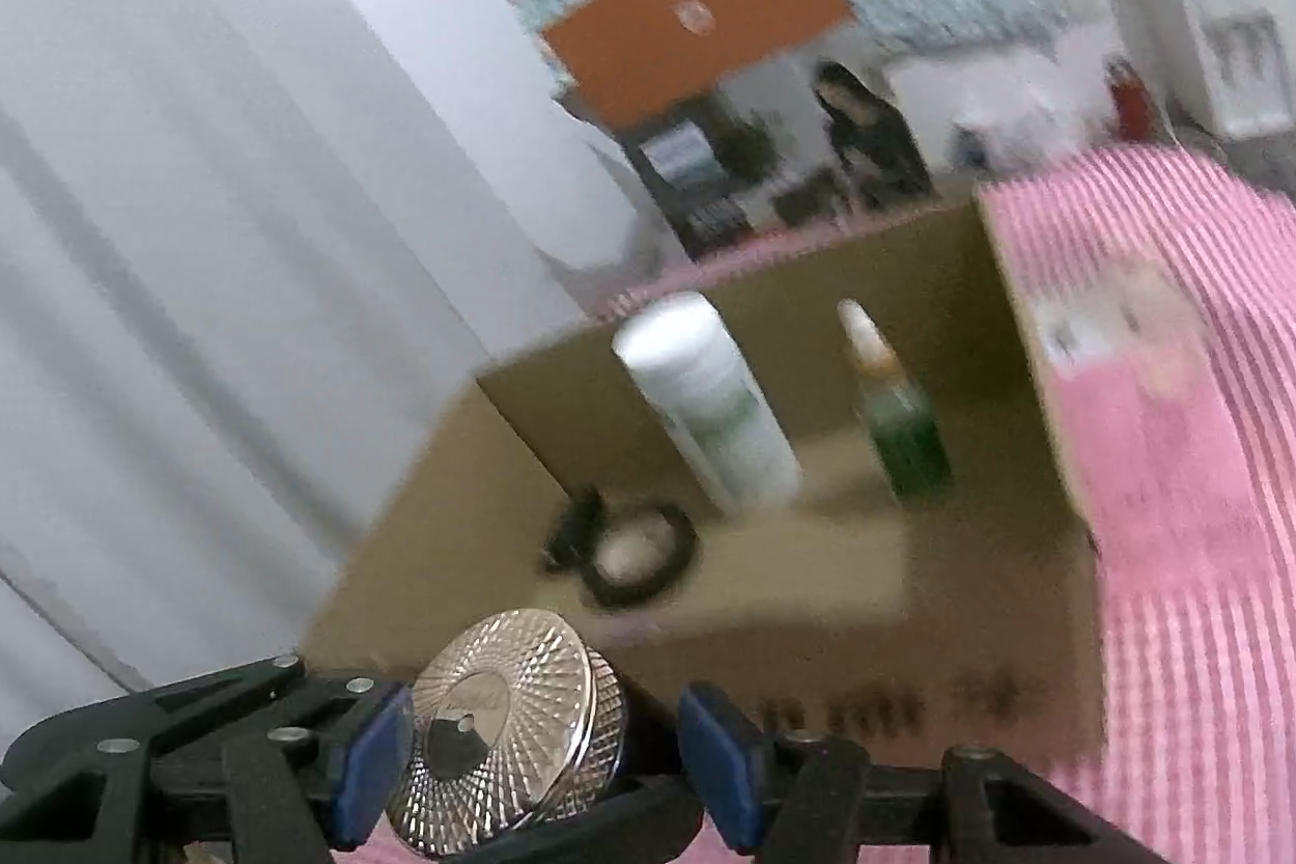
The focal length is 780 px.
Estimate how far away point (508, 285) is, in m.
1.595
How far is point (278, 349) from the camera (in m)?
1.331
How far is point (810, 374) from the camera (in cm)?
38.1
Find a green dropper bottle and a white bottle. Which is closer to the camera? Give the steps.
Green dropper bottle: pixel (896, 410), depth ≈ 30.2 cm
White bottle: pixel (677, 350), depth ≈ 34.3 cm
Compare the depths: 30.2 < 34.3
Closer: green dropper bottle
